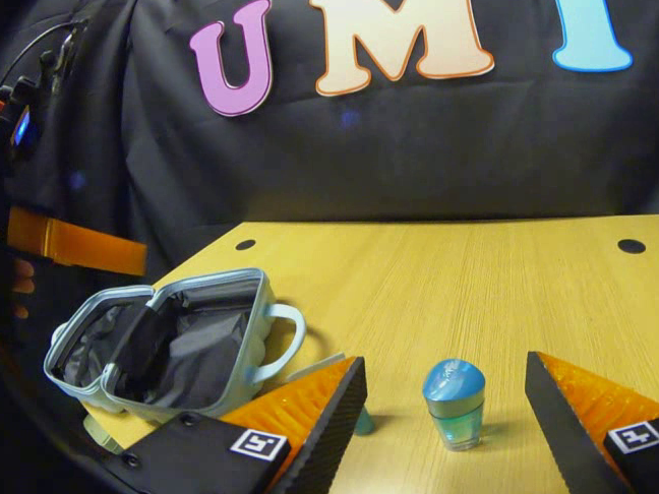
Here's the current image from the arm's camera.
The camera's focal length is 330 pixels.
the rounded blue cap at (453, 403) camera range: 17.8 centimetres.
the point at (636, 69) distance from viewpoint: 33.3 centimetres.
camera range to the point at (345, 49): 58.0 centimetres.
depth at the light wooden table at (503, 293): 42.7 centimetres.
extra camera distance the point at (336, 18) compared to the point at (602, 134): 11.7 centimetres.
